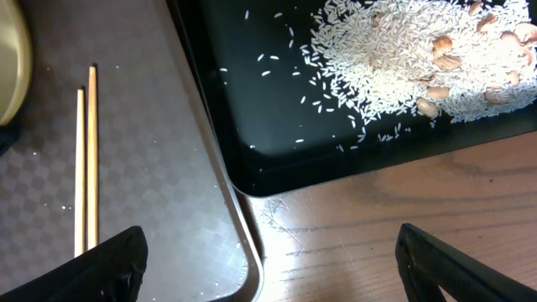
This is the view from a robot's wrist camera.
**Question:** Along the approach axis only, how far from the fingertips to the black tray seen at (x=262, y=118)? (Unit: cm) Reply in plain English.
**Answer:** The approach depth from the fingertips to the black tray seen at (x=262, y=118) is about 15.3 cm.

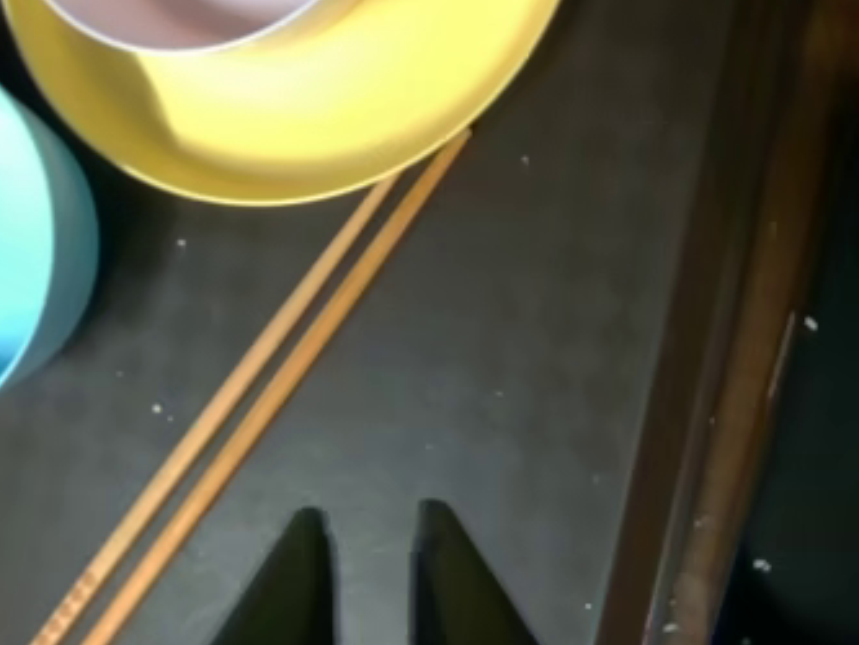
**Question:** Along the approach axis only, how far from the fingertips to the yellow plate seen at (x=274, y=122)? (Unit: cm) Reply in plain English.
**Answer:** The approach depth from the fingertips to the yellow plate seen at (x=274, y=122) is about 18.9 cm.

